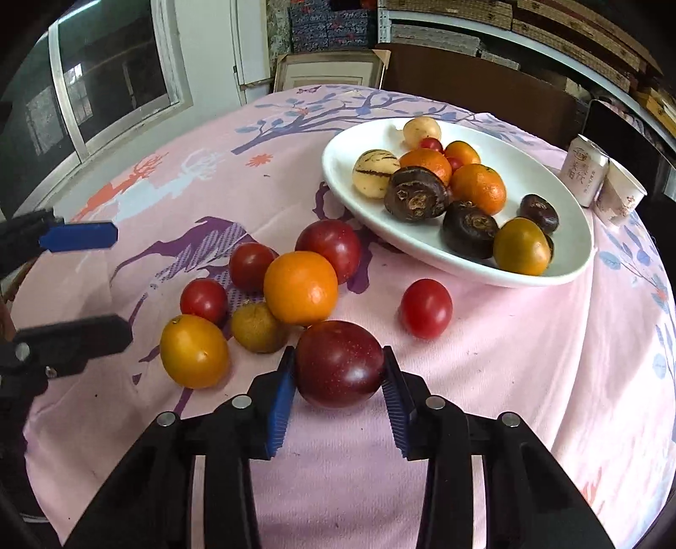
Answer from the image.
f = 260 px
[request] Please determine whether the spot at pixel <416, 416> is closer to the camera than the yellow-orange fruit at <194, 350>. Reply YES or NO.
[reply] YES
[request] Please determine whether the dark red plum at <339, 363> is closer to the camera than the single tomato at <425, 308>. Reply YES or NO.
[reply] YES
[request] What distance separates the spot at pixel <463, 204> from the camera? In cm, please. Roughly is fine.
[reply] Its depth is about 16 cm.
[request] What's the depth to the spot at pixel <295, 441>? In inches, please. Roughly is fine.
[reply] Approximately 4 in.
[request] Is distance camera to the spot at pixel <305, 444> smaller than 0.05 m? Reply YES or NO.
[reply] NO
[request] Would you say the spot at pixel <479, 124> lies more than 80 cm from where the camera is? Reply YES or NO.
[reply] NO
